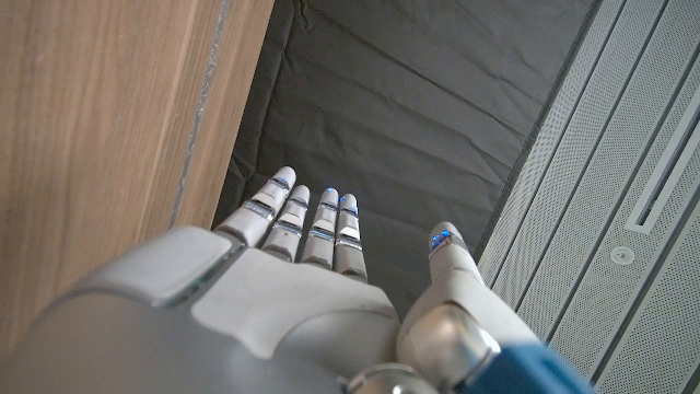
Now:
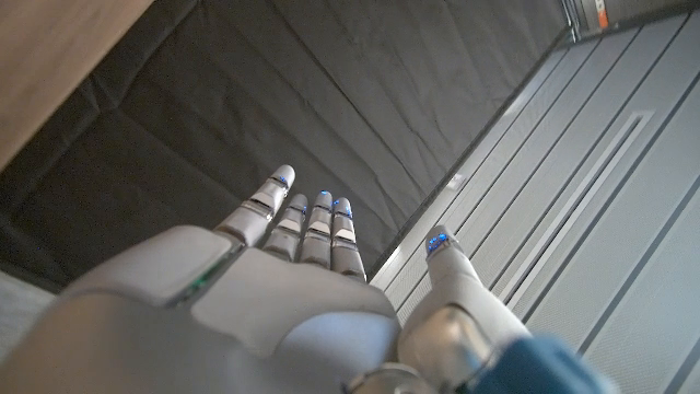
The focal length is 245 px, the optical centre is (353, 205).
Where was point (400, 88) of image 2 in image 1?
[473, 39]
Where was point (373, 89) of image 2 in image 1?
[446, 55]
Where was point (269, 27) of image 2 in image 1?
[341, 47]
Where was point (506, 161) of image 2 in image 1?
[595, 55]
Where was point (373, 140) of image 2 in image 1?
[458, 106]
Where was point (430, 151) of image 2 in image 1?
[519, 90]
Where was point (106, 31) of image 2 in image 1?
[237, 117]
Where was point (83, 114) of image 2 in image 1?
[236, 186]
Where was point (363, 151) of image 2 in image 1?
[451, 121]
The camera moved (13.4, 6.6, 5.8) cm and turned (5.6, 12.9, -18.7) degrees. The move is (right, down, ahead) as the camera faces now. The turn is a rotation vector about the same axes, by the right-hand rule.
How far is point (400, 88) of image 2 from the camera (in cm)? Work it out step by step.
In image 1: (473, 39)
Lens distortion: small, but non-square pixels can throw off triangulation
Depth by eye: about 70.6 cm
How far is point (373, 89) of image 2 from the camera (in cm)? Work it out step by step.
In image 1: (446, 55)
Lens distortion: small, but non-square pixels can throw off triangulation
Depth by eye: about 67.9 cm
